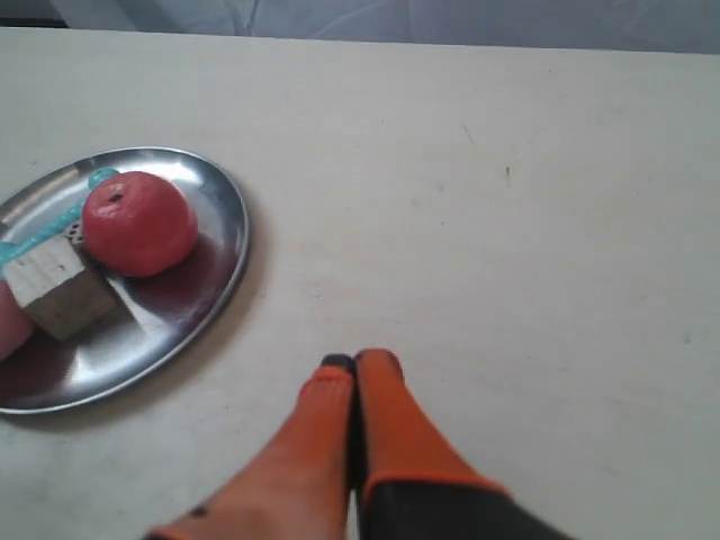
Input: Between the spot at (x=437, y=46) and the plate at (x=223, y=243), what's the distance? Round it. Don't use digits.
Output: thirty-three centimetres
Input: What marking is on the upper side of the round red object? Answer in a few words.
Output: A small dark spot
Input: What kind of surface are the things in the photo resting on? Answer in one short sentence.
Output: They are on a pale, flat tabletop.
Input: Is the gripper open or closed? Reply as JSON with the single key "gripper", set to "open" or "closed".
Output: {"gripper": "closed"}
